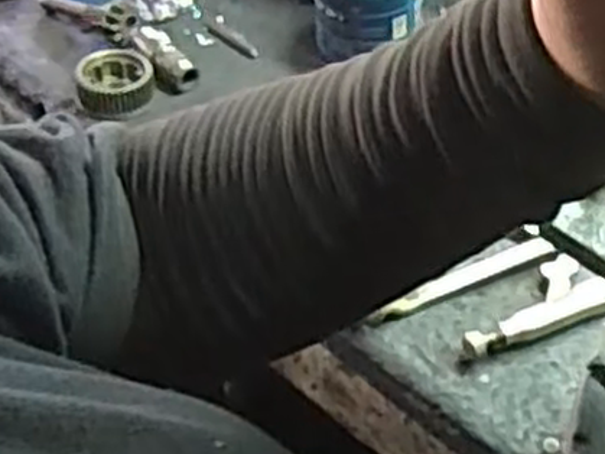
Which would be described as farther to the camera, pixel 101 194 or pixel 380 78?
pixel 101 194

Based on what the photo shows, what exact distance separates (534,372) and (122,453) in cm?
47.4

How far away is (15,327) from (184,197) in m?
0.071

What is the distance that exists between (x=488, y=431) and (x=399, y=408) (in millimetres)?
70

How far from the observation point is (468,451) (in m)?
0.682

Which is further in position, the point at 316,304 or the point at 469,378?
the point at 469,378

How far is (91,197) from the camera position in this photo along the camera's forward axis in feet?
1.143

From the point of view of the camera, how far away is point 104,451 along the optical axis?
0.257 metres

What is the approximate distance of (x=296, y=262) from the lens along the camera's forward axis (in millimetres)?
327

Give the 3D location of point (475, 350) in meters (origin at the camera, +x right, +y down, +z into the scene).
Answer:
(0.112, 0.080, 0.690)

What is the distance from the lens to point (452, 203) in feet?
0.992

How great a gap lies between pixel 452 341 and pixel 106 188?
40.5 cm

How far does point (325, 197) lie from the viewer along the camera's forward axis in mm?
313

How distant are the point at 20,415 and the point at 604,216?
26.5cm

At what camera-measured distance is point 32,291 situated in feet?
0.997

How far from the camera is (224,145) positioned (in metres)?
0.344

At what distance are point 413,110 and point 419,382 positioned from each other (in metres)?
0.432

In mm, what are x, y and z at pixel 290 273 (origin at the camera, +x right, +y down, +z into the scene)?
(-3, 14, 329)

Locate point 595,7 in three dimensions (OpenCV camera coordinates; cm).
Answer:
(5.9, -4.4, 20.8)

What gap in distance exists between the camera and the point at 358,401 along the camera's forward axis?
74.8 centimetres

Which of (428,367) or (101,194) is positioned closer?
(101,194)

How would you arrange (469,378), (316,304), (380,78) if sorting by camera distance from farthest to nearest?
(469,378) > (316,304) > (380,78)

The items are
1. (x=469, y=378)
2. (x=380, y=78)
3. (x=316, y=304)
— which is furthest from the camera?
(x=469, y=378)
